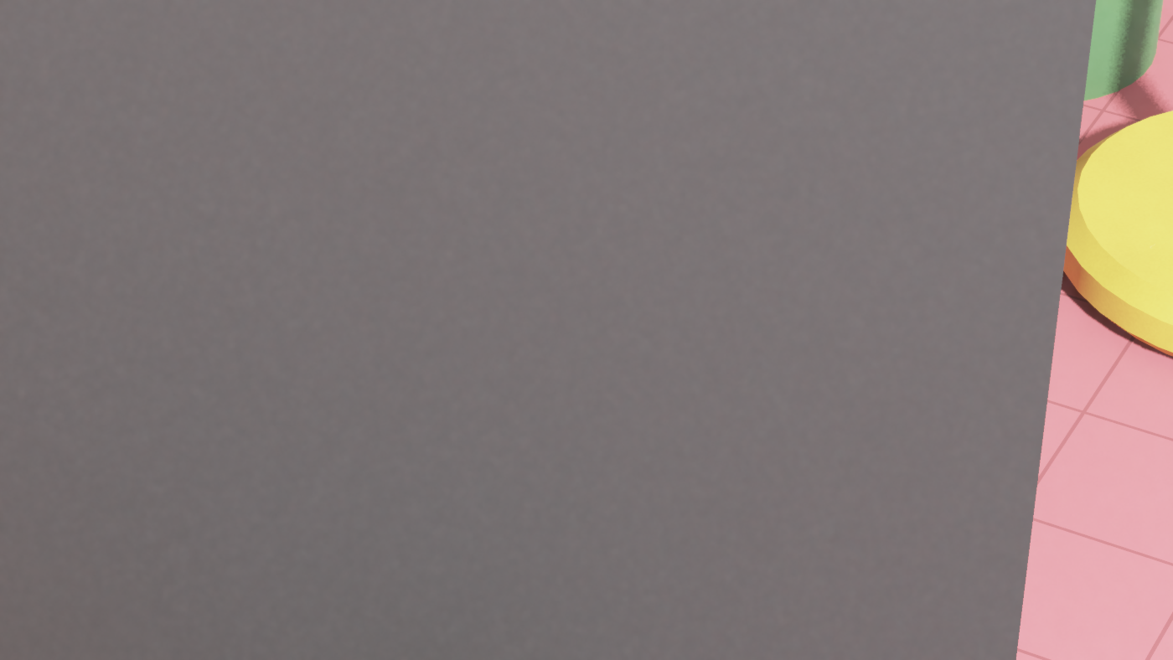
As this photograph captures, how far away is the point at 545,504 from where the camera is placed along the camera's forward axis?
1.783 ft

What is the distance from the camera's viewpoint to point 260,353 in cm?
52.8

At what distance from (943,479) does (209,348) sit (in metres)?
0.125

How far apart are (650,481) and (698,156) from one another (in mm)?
66

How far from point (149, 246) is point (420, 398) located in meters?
0.052

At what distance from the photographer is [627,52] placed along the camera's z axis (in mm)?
490

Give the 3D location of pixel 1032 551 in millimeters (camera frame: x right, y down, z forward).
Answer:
(104, 52, 741)

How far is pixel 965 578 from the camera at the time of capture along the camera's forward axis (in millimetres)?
548

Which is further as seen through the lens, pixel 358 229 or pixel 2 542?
pixel 2 542

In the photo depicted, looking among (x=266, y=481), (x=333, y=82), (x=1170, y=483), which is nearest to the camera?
(x=333, y=82)

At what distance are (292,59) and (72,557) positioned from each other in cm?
11.2

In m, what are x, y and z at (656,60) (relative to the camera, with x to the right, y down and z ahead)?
(0.011, -0.041, 0.490)

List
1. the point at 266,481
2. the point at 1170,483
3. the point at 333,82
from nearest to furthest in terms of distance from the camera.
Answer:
the point at 333,82, the point at 266,481, the point at 1170,483

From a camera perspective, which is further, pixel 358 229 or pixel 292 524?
pixel 292 524

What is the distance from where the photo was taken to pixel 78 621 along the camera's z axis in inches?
22.27

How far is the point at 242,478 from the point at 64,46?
0.088 metres

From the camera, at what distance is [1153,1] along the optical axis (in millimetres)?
898

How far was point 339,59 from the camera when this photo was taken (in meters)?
0.493

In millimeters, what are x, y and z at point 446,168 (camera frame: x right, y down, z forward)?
(-22, -26, 504)

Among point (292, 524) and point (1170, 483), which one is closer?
point (292, 524)

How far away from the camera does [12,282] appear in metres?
0.522

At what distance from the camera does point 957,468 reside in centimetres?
53.4
